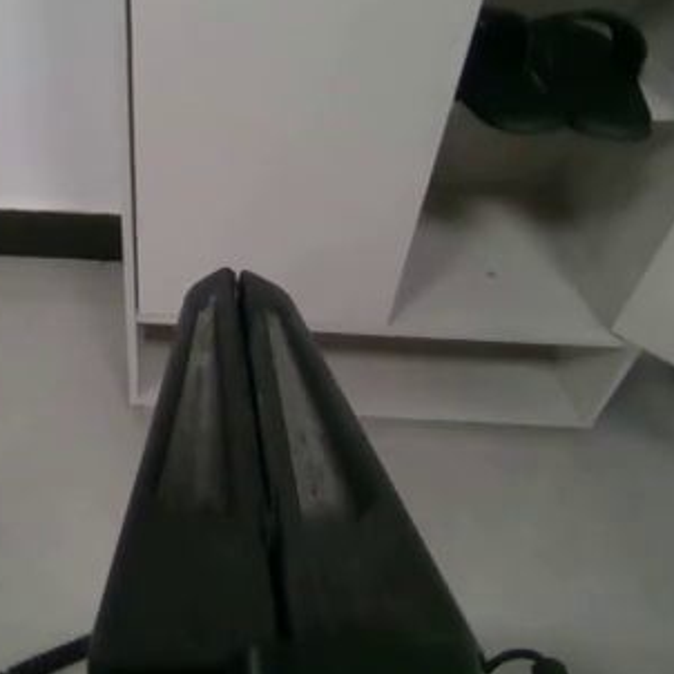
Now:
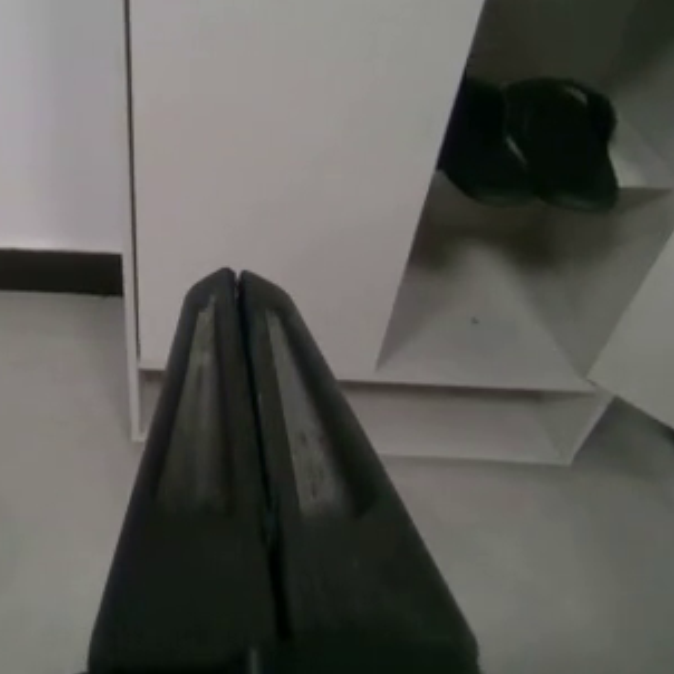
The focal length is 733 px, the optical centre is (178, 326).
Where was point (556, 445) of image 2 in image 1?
[577, 406]
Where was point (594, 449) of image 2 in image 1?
[617, 410]
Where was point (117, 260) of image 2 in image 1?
[116, 223]
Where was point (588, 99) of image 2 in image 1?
[614, 33]
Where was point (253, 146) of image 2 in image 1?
[259, 72]
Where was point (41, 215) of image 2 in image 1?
[36, 174]
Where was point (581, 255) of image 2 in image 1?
[604, 205]
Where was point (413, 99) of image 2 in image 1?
[431, 18]
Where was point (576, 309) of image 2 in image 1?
[600, 261]
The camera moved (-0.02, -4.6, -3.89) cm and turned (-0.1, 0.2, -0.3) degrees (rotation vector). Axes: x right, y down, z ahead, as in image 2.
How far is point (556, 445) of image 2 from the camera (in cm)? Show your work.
In image 1: (577, 406)
Lens distortion: small
With the camera's turn undone = (577, 406) rotated by (0.1, -0.2, 0.3) degrees = (573, 407)
Parallax in y = 407 − 445 = -38 px
Pixels from centre = 407 − 326 = 81 px
Depth = (focal length × move down − pixels from centre × move ahead) ÷ parallax = (733 × (-4.6) − 81 × (-3.89)) ÷ (-38) = (-3371.8 − (-315.09)) ÷ (-38) = -3056.71 ÷ (-38) = 80.4 cm
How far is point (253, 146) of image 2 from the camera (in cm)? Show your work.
In image 1: (259, 72)
Lens distortion: small
With the camera's turn undone = (259, 72) rotated by (0.1, -0.2, 0.3) degrees = (258, 71)
Parallax in y = 71 − 146 = -75 px
Pixels from centre = 71 − 326 = -255 px
Depth = (focal length × move down − pixels from centre × move ahead) ÷ parallax = (733 × (-4.6) − (-255) × (-3.89)) ÷ (-75) = (-3371.8 − 991.95) ÷ (-75) = -4363.75 ÷ (-75) = 58.2 cm
